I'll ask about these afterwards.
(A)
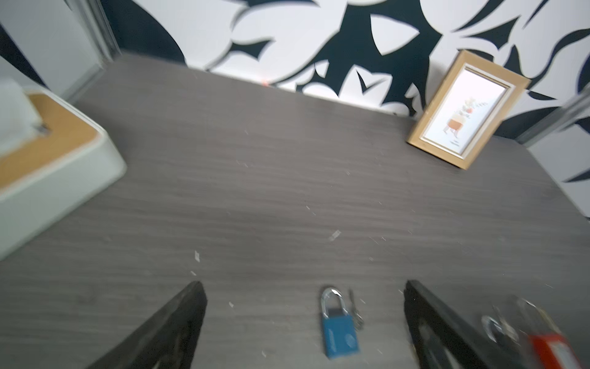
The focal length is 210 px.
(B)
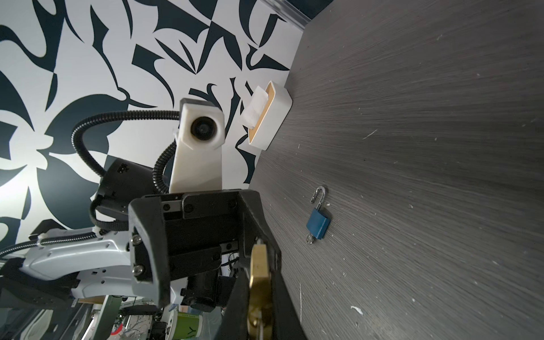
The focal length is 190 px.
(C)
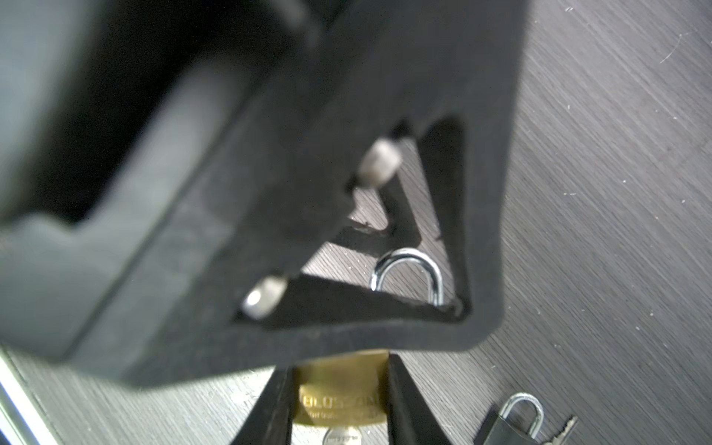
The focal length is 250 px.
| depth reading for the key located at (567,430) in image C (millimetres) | 174 |
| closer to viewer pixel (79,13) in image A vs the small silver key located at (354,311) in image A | small silver key located at (354,311) in image A |
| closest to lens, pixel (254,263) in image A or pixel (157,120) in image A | pixel (254,263) in image A |
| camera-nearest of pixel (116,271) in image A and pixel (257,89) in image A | pixel (116,271) in image A |
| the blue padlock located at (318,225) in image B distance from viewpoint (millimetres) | 300 |
